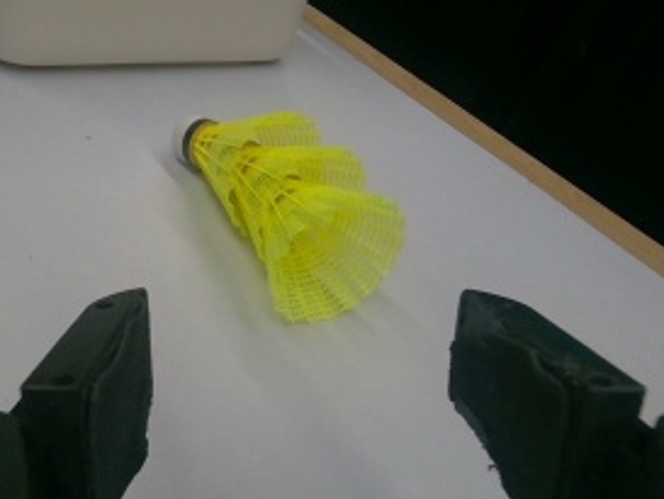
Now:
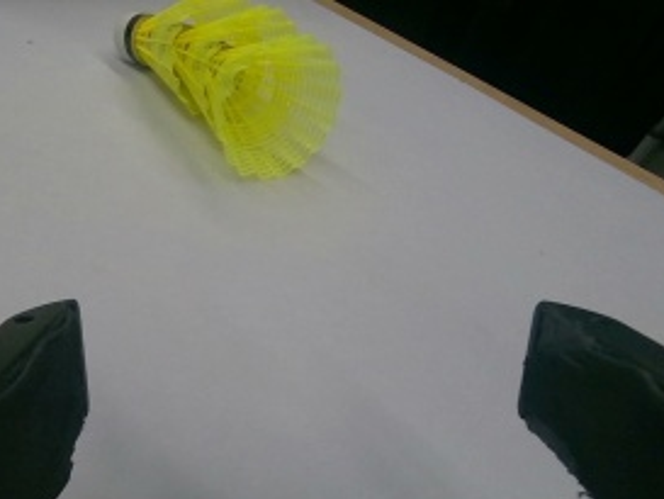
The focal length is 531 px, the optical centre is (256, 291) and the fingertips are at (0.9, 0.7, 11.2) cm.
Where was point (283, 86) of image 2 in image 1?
[342, 220]
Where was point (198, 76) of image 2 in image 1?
[255, 212]
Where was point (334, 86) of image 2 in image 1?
[396, 233]
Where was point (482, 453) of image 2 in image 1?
out of view
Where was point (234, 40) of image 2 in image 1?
[299, 172]
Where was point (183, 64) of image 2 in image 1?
[241, 191]
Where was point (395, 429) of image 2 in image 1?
out of view
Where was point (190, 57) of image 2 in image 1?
[249, 188]
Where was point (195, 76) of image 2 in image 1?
[252, 211]
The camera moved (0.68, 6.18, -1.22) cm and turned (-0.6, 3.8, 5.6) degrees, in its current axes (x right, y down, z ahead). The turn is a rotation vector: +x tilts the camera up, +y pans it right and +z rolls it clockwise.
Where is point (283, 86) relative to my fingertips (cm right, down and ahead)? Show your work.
Same point in image 1: (342, 220)
Lens distortion: small
Without the rotation = (342, 220) rotated by (0.6, -3.8, -5.6) degrees = (299, 209)
Shift in y = 209 - 86 = 123 px
Pixels from centre = 209 - 291 = -82 px
Depth = (focal length * move down - pixels from centre * move ahead) / shift = (531 * 6.18 - (-82) * (-1.22)) / 123 = (3281.58 - 100.04) / 123 = 3181.54 / 123 = 25.9 cm
Right of the camera = (x - centre x) * depth / focal length = (283 - 256) * 25.9 / 531 = 1.3 cm
Down from the camera = (y - centre y) * depth / focal length = (86 - 291) * 25.9 / 531 = -10.0 cm
From the fingertips = (right, down, depth) - fingertips = (1.3, -10.0, 25.9) - (0.9, 0.7, 11.2) = (0.4, -10.7, 14.7) cm
Between the fingers? no
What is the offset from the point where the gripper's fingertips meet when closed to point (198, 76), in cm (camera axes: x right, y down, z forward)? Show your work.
Same point in image 1: (255, 212)
Lens distortion: small
Without the rotation = (255, 212) rotated by (0.6, -3.8, -5.6) degrees = (212, 208)
Shift in y = 208 - 76 = 132 px
Pixels from centre = 208 - 291 = -83 px
Depth = (focal length * move down - pixels from centre * move ahead) / shift = (531 * 6.18 - (-83) * (-1.22)) / 132 = (3281.58 - 101.26) / 132 = 3180.32 / 132 = 24.1 cm
Right of the camera = (x - centre x) * depth / focal length = (198 - 256) * 24.1 / 531 = -2.6 cm
Down from the camera = (y - centre y) * depth / focal length = (76 - 291) * 24.1 / 531 = -9.8 cm
From the fingertips = (right, down, depth) - fingertips = (-2.6, -9.8, 24.1) - (0.9, 0.7, 11.2) = (-3.5, -10.5, 12.9) cm
Between the fingers? no
